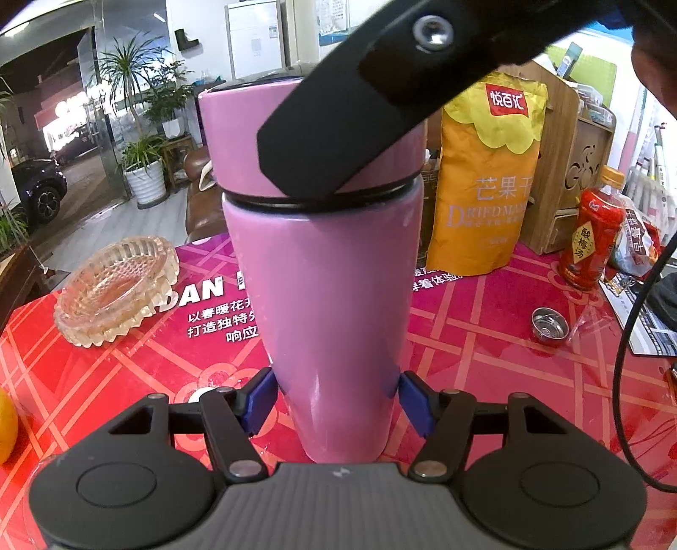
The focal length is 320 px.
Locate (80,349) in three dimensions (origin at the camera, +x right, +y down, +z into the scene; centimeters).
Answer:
(-32.1, 6.1, 29.2)

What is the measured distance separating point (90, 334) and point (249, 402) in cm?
29.5

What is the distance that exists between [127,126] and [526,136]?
11.105 feet

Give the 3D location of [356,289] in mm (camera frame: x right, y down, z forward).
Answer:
(4, -3, 80)

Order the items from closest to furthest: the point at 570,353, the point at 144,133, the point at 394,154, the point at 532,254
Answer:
the point at 394,154 < the point at 570,353 < the point at 532,254 < the point at 144,133

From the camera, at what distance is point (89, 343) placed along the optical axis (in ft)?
0.900

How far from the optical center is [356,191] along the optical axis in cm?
6.4

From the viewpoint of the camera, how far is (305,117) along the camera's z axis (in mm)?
45

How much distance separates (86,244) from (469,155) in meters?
3.028

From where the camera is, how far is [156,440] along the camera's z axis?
6.4cm

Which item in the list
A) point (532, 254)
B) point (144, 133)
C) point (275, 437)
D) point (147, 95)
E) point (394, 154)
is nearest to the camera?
point (394, 154)

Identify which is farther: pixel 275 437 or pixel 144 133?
pixel 144 133

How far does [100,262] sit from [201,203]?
1263 millimetres

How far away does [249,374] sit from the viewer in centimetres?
27.1

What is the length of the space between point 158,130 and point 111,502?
3.287 m

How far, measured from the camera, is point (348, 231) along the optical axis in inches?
2.74

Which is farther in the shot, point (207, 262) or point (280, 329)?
point (207, 262)

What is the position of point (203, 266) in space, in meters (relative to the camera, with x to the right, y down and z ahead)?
(-0.184, -0.045, 0.398)

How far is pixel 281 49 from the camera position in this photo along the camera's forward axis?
2065mm

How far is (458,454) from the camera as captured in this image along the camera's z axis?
6.3 centimetres

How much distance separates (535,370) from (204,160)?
2.053 metres

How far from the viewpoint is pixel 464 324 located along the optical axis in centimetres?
30.3

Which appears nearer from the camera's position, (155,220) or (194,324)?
(194,324)
